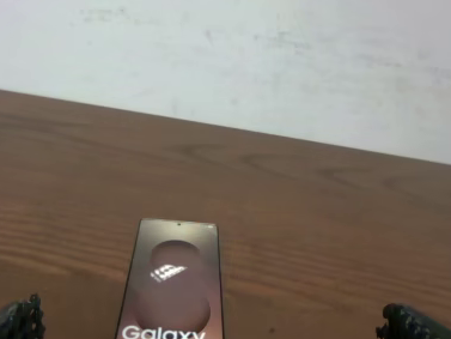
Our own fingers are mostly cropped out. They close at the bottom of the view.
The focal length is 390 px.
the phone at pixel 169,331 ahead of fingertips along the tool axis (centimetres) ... 12.9
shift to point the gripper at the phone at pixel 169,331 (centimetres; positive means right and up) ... [-3.6, -13.8]
